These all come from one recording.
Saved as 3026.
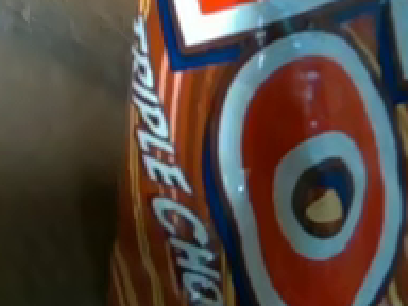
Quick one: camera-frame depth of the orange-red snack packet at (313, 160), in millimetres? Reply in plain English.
Looking through the camera, the orange-red snack packet at (313, 160) is about 65 mm away.

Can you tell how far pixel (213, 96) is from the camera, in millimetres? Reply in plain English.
The camera sees pixel (213, 96) at a depth of 64 mm.

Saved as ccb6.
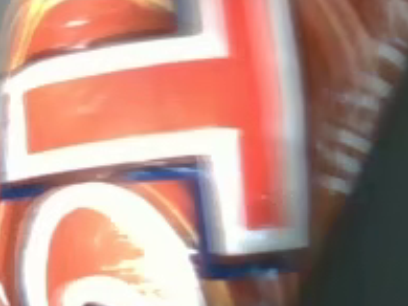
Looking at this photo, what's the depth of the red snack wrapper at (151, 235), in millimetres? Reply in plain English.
The distance from the camera to the red snack wrapper at (151, 235) is 69 mm.

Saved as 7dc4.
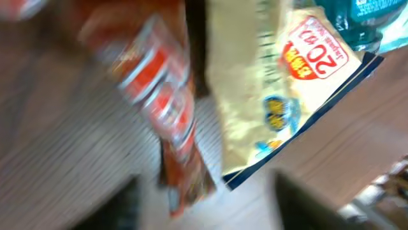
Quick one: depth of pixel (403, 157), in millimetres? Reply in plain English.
From the look of it, pixel (403, 157) is 380 mm from the camera.

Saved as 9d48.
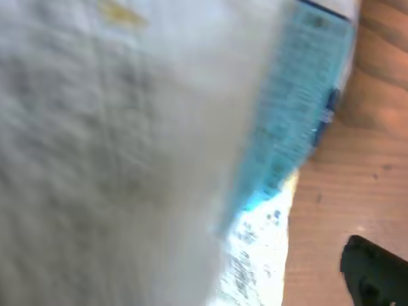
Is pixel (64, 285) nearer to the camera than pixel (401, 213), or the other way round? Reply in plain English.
Of the two, pixel (401, 213) and pixel (64, 285), the one nearest the camera is pixel (64, 285).

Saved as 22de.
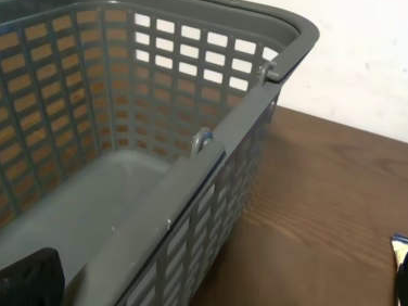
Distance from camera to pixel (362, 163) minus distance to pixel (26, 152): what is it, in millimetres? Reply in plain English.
Pixel (362, 163) is farther from the camera than pixel (26, 152) by 190 mm.

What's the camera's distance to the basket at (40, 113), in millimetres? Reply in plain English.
The basket at (40, 113) lies at roughly 427 mm from the camera.

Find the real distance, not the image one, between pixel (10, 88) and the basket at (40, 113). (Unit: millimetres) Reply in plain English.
The segment joining pixel (10, 88) and the basket at (40, 113) has a length of 49 mm.

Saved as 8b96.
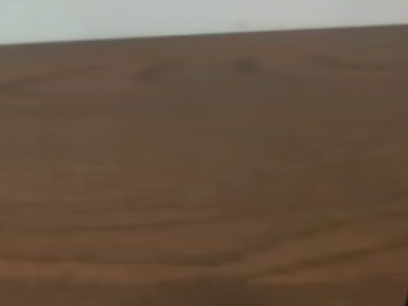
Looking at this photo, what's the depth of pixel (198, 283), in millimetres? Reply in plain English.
The camera depth at pixel (198, 283) is 316 mm.

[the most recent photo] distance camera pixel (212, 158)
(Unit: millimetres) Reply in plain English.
Pixel (212, 158) sits 412 mm from the camera.

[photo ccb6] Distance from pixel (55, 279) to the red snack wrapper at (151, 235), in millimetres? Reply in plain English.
The real-world distance between the red snack wrapper at (151, 235) and pixel (55, 279) is approximately 11 mm.

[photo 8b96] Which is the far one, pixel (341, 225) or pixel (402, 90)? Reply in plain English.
Of pixel (341, 225) and pixel (402, 90), the more distant from the viewpoint is pixel (402, 90).

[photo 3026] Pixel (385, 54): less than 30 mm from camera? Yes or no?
No.

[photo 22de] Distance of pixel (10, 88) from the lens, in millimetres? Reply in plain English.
The estimated depth of pixel (10, 88) from the camera is 386 mm.

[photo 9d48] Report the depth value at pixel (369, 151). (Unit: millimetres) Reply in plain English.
From the lens, pixel (369, 151) is about 123 mm away.

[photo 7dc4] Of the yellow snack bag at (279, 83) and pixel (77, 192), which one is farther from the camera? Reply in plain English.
When pixel (77, 192) and the yellow snack bag at (279, 83) are compared by camera distance, the farther is pixel (77, 192).

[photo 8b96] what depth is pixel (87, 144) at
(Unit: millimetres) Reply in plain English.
The image puts pixel (87, 144) at a depth of 424 mm.

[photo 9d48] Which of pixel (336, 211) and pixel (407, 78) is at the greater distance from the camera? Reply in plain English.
Of pixel (336, 211) and pixel (407, 78), the one sitting further away is pixel (336, 211).

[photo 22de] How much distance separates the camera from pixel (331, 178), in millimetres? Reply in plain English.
The camera depth at pixel (331, 178) is 574 mm.

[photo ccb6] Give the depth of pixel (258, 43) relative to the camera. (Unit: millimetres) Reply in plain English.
In camera coordinates, pixel (258, 43) has a depth of 74 mm.

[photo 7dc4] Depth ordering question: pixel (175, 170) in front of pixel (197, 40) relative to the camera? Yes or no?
No.

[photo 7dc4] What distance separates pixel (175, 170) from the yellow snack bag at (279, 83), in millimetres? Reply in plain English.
Measured point to point, pixel (175, 170) and the yellow snack bag at (279, 83) are 118 mm apart.

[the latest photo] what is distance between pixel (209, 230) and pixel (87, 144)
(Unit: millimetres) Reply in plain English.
The vector from pixel (209, 230) to pixel (87, 144) has a length of 127 mm.

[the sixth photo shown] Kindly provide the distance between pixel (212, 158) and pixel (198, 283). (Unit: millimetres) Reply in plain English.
The real-world distance between pixel (212, 158) and pixel (198, 283) is approximately 117 mm.

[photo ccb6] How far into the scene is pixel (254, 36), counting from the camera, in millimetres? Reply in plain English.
The distance between the lens and pixel (254, 36) is 74 mm.

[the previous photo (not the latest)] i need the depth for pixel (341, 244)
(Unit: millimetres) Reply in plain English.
Pixel (341, 244) sits 467 mm from the camera.

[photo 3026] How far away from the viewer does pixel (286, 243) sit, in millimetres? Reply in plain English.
Pixel (286, 243) appears at a camera distance of 66 mm.

